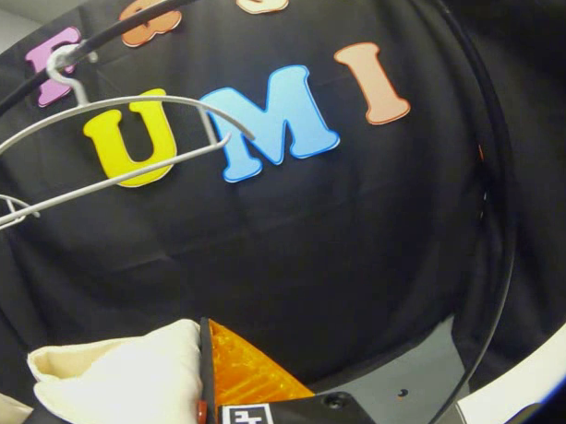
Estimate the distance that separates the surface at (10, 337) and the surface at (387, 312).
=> Estimated: 1.531 m.
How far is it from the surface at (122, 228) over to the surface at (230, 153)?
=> Somewhere around 0.431 m.
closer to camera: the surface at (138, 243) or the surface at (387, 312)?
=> Pretty sure it's the surface at (138, 243).
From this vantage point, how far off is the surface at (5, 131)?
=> Its depth is about 0.685 m.
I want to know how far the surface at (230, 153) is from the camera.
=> The surface at (230, 153) sits about 0.821 m away.
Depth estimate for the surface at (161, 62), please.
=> It's about 0.742 m away.
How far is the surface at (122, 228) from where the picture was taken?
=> Its depth is about 0.818 m.
